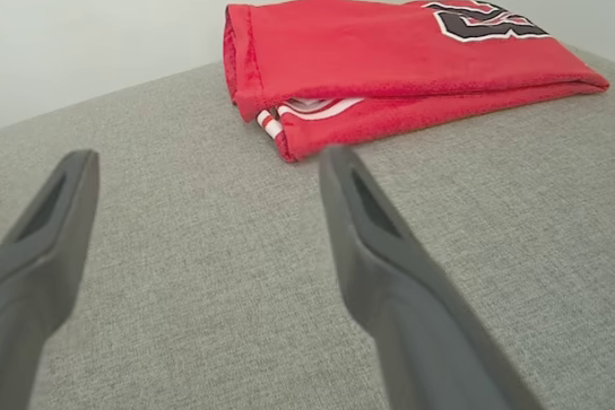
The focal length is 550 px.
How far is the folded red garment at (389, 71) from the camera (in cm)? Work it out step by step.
Physical size ≈ 21.9 cm
Edges: (227, 86), (575, 56)
Apparent size = √((575 − 227)² + (86 − 56)²) = 349 px
Distance = focal length × physical size ÷ apparent size = 550 × 21.9 ÷ 349 = 34.5 cm
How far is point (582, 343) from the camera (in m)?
0.20
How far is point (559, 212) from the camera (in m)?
0.25
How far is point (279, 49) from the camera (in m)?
0.38
